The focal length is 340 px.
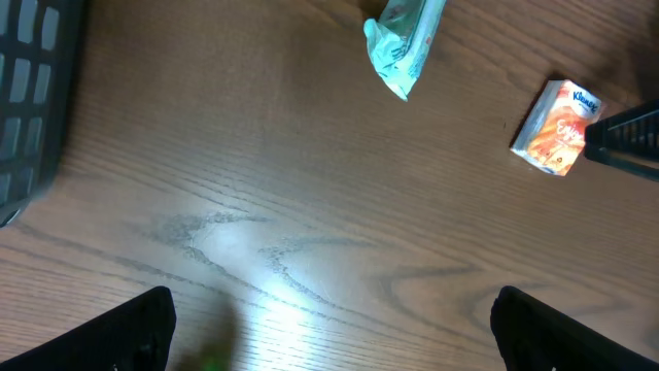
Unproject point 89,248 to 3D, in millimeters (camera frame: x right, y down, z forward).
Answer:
(-217, 56, 294)

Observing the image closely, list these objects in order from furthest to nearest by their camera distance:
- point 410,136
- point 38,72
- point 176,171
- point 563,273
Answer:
point 563,273 > point 410,136 > point 176,171 > point 38,72

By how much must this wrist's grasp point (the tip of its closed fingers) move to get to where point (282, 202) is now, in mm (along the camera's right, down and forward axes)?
(-45, -19, 213)

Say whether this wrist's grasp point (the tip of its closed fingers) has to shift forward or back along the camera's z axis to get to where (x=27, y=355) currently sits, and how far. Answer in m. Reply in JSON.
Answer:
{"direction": "back", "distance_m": 0.037}

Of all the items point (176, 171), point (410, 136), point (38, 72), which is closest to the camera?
point (38, 72)

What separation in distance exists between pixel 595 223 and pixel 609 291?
3.35 inches

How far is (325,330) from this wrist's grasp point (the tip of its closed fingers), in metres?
0.266

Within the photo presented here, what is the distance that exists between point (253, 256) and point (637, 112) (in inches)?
13.22

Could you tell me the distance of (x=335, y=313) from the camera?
1.098 ft

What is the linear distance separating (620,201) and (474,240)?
0.168 metres

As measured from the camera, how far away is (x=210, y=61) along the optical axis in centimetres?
28.0

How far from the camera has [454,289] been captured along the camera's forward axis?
346 millimetres

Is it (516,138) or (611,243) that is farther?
(611,243)

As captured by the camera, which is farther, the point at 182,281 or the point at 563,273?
the point at 563,273

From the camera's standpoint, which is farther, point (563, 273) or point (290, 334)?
point (563, 273)

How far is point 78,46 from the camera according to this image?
266 mm

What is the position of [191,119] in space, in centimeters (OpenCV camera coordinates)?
(-12.2, -5.8, 28.6)

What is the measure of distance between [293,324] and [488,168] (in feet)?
0.807

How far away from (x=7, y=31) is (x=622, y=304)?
0.588 meters

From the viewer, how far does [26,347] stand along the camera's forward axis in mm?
303

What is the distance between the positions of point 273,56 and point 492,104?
8.18 inches

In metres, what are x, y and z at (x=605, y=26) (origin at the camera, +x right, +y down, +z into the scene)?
(0.261, -0.153, 0.316)

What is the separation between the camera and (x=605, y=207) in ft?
1.153

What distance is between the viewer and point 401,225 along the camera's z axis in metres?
0.327

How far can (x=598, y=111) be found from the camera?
302 mm

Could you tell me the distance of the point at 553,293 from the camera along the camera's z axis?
362 millimetres

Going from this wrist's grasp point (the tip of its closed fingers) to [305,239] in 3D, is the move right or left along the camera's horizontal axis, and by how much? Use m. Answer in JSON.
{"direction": "left", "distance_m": 0.025}
